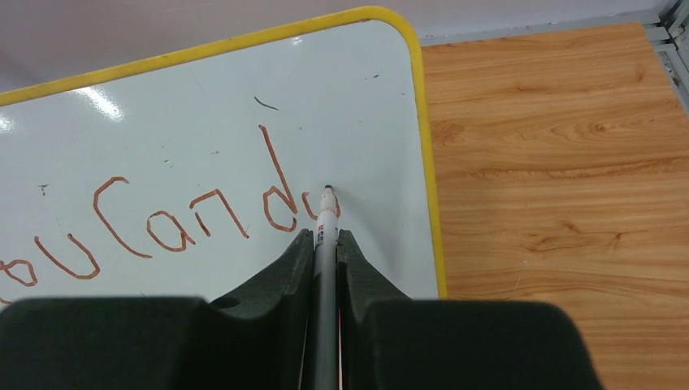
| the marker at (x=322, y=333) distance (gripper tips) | 5.7 centimetres |
